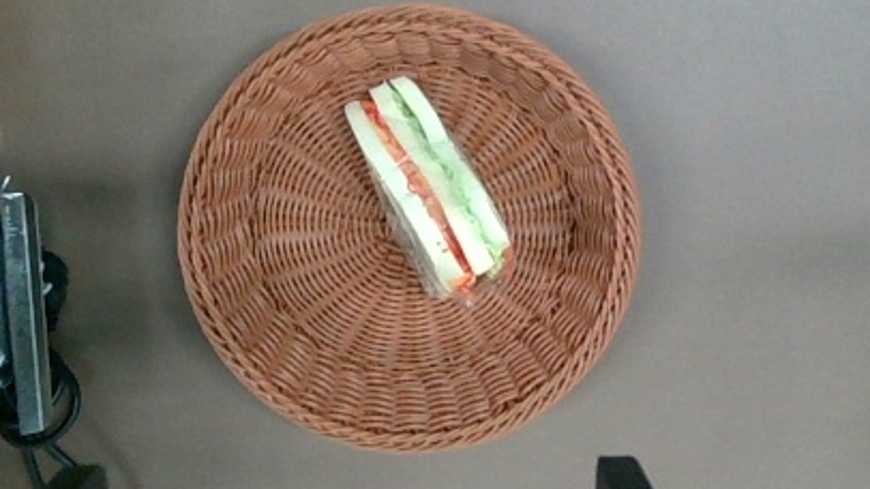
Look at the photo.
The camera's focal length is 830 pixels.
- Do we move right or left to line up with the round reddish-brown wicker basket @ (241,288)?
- left
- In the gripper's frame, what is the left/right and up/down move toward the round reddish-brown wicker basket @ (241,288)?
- 13.8 centimeters to the left; 7.7 centimeters down
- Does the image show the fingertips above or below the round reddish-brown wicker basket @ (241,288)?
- below
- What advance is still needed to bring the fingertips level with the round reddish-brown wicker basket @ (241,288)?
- ~38.5 centimeters
